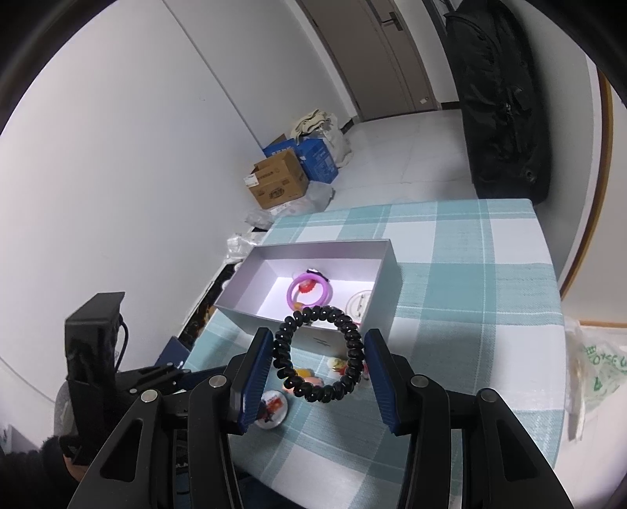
Query: Compute the norm of the vector from the surface at (129,380) to the surface at (314,147). Reply in plain English.
Result: I get 139.4 centimeters.
Query: From this vantage point, how far off is the surface at (209,105)? Reply in plain English.
Result: Somewhere near 95.7 centimeters.
Query: Which one's nearer, the surface at (325,232) or the surface at (314,147)? Reply in plain English.
Result: I'd say the surface at (325,232).
Query: Which is the closer of the two, the surface at (323,331) or the surface at (358,82)? Reply in plain English.
Result: It's the surface at (323,331).
Query: Give me the range from the camera to the surface at (129,380). Reply in plain English.
Result: Somewhere near 15.3 centimeters.
Query: How far is the surface at (352,190) from where the picture was taken? Reply in plain English.
Result: Roughly 127.5 centimeters.
Query: what is distance between the surface at (325,232) and the surface at (209,105)
Reply in plain English.
Result: The distance is about 117.2 centimeters.
